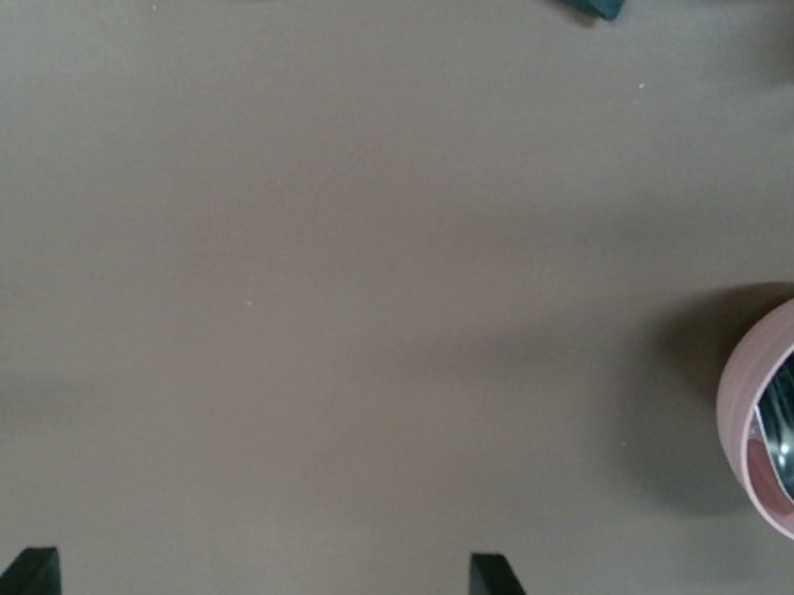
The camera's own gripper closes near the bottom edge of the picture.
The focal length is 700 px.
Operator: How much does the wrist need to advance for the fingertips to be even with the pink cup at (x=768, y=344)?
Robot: around 30.0 centimeters
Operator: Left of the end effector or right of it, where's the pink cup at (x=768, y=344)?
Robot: right
